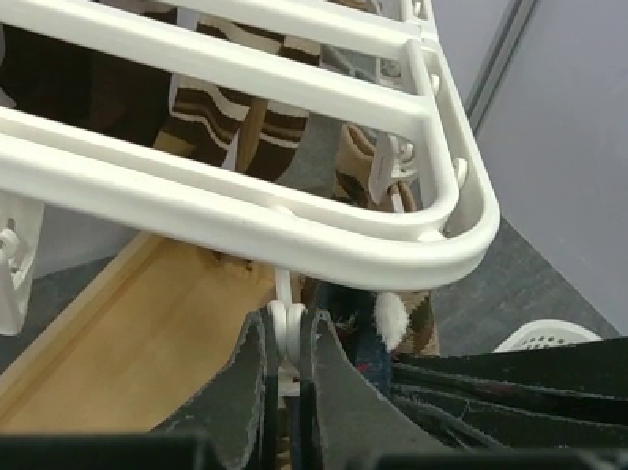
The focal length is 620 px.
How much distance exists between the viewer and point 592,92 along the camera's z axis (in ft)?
2.68

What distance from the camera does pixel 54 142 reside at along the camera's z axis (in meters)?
0.15

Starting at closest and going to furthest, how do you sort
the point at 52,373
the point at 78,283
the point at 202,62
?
the point at 202,62, the point at 52,373, the point at 78,283

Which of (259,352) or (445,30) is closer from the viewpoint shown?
(259,352)

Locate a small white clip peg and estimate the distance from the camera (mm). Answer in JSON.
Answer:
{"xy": [287, 311], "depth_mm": 141}

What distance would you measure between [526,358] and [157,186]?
0.373ft

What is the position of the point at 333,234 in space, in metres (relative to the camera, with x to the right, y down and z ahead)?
(0.005, 0.000, 0.153)

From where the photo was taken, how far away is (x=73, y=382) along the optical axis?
0.63 metres

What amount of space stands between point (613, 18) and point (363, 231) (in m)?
0.75

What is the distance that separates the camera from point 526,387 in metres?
0.17

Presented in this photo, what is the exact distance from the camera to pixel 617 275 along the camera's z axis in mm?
854

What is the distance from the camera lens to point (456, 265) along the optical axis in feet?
0.54

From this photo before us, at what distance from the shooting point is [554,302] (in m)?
0.85

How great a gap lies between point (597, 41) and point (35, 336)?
0.77m

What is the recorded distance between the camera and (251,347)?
0.11m

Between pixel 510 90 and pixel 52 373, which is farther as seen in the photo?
pixel 510 90

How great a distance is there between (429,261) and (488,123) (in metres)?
0.88

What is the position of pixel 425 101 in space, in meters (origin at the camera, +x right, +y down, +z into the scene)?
(0.041, -0.050, 0.233)
